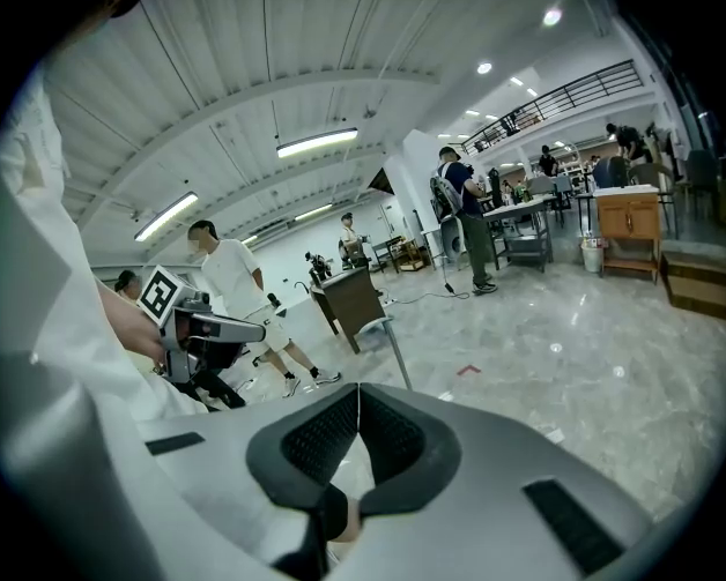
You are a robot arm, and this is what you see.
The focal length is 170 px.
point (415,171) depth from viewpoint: 299.9 centimeters.
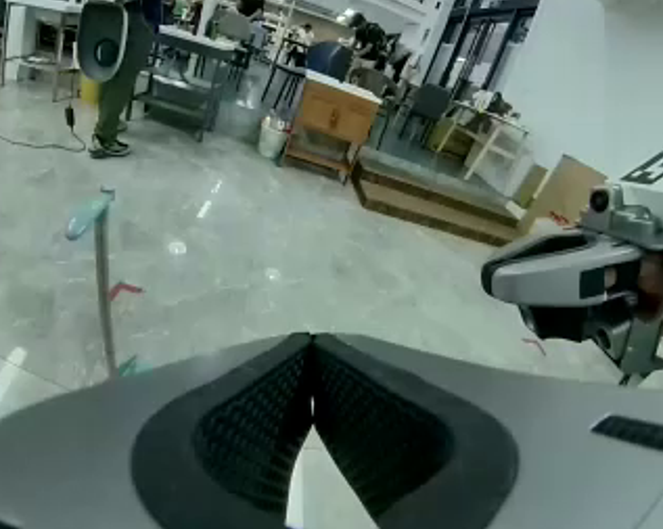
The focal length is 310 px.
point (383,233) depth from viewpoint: 213.2 centimeters.
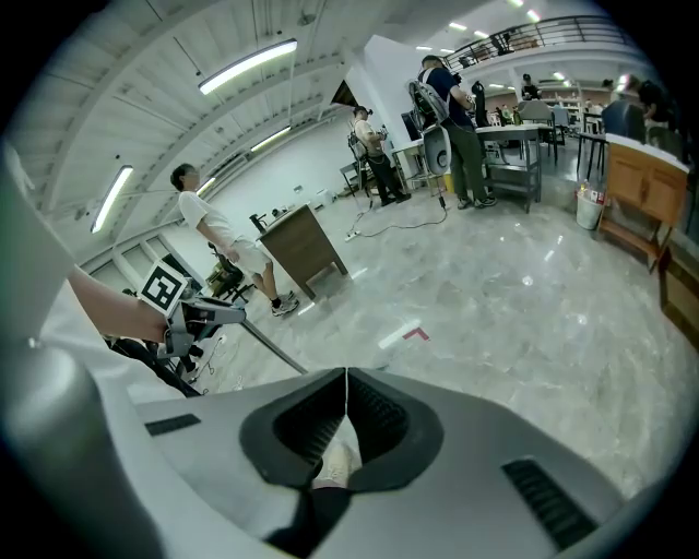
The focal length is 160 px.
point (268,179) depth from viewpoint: 386.4 centimeters.
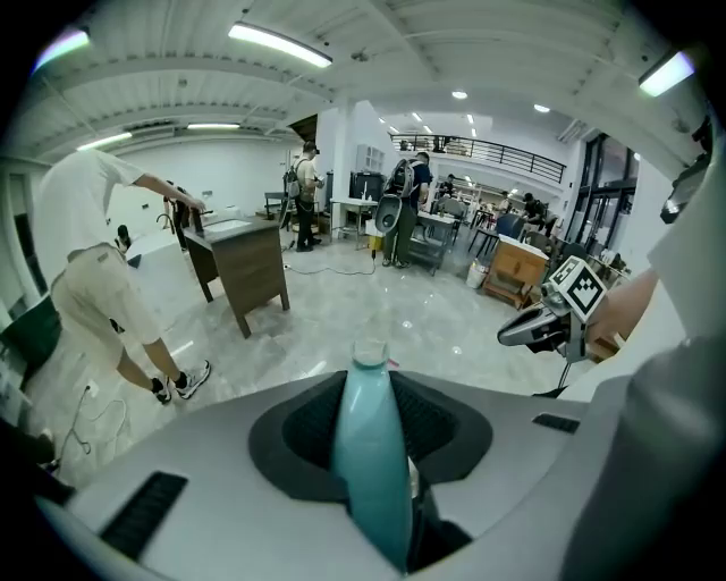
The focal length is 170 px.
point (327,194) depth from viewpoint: 335.2 centimeters.
